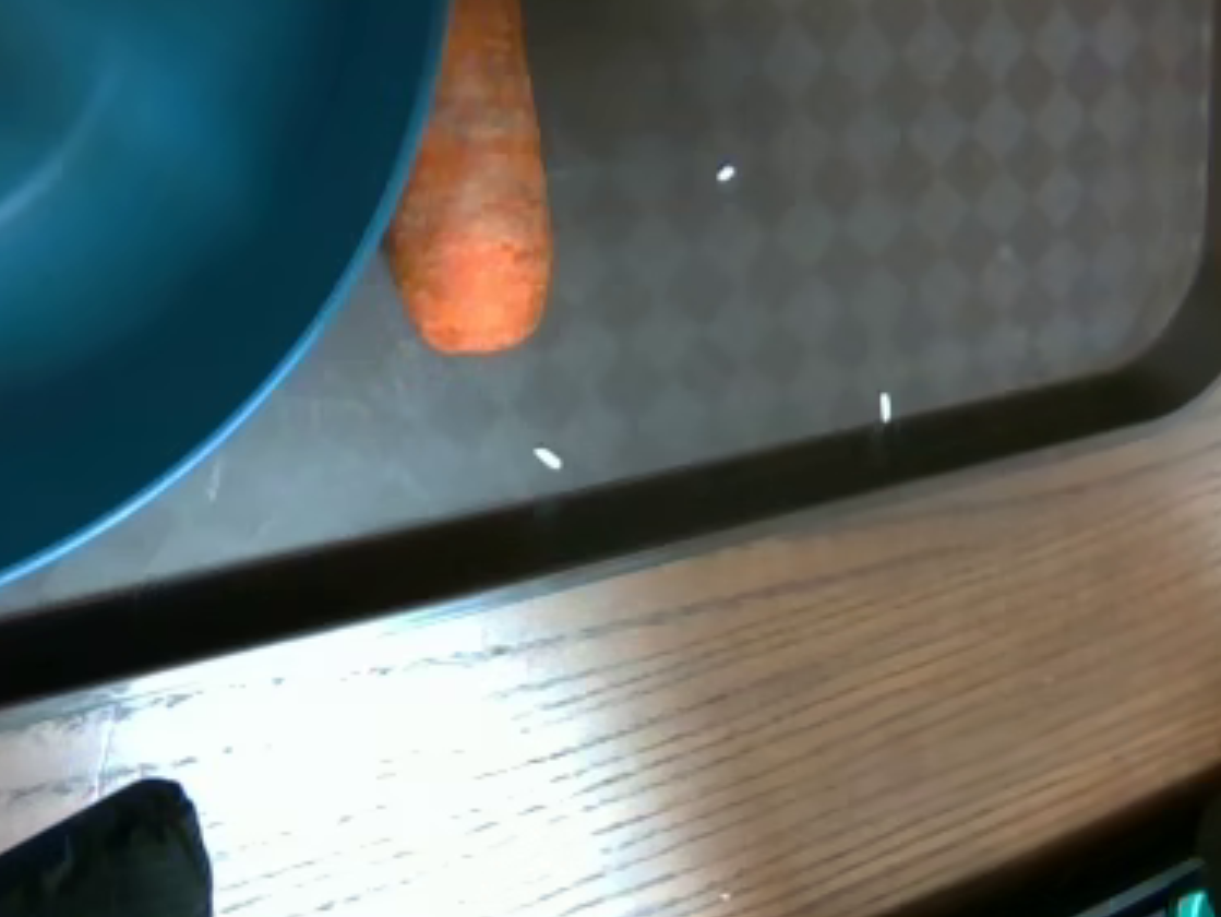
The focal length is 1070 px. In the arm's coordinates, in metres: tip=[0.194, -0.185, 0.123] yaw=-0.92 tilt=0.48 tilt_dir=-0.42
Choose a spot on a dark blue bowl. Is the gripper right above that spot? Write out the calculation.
Dark blue bowl: at (40, 83)
Going straight down, the gripper lands at: (418, 487)
Gap right in the image ~ -0.057 m
Gap up in the image ~ 0.074 m
Image right, in the arm's axes = (cos(yaw), sin(yaw)) = (cos(-0.92), sin(-0.92)) = (0.606, -0.796)
Image up, in the arm's axes = (-sin(yaw), cos(yaw)) = (0.796, 0.606)
Move = gap right * image right + gap up * image up = -0.057 * (0.606, -0.796) + 0.074 * (0.796, 0.606) = (0.024, 0.090) m
Target = tip + move = (0.194, -0.185) + (0.024, 0.090) = (0.218, -0.095) m
Length of the move = sqrt(0.024**2 + 0.090**2) = 0.093 m
Lined up (within 0.02 m)? 0.093 >= 0.02, so no
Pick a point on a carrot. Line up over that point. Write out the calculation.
Carrot: at (469, 240)
Going straight down, the gripper lands at: (418, 487)
Gap right in the image ~ 0.006 m
Gap up in the image ~ 0.049 m
Image right, in the arm's axes = (cos(yaw), sin(yaw)) = (cos(-0.92), sin(-0.92)) = (0.606, -0.796)
Image up, in the arm's axes = (-sin(yaw), cos(yaw)) = (0.796, 0.606)
Move = gap right * image right + gap up * image up = 0.006 * (0.606, -0.796) + 0.049 * (0.796, 0.606) = (0.043, 0.025) m
Target = tip + move = (0.194, -0.185) + (0.043, 0.025) = (0.237, -0.160) m
Length of the move = sqrt(0.043**2 + 0.025**2) = 0.050 m
Already lined up (within 0.02 m)? 0.050 >= 0.02, so no
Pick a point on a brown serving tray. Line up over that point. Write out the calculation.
Brown serving tray: at (911, 80)
Going straight down, the gripper lands at: (418, 487)
Gap right in the image ~ 0.111 m
Gap up in the image ~ 0.083 m
Image right, in the arm's axes = (cos(yaw), sin(yaw)) = (cos(-0.92), sin(-0.92)) = (0.606, -0.796)
Image up, in the arm's axes = (-sin(yaw), cos(yaw)) = (0.796, 0.606)
Move = gap right * image right + gap up * image up = 0.111 * (0.606, -0.796) + 0.083 * (0.796, 0.606) = (0.133, -0.038) m
Target = tip + move = (0.194, -0.185) + (0.133, -0.038) = (0.327, -0.223) m
Length of the move = sqrt(0.133**2 + (-0.038)**2) = 0.138 m
Already lined up (within 0.02 m)? 0.138 >= 0.02, so no
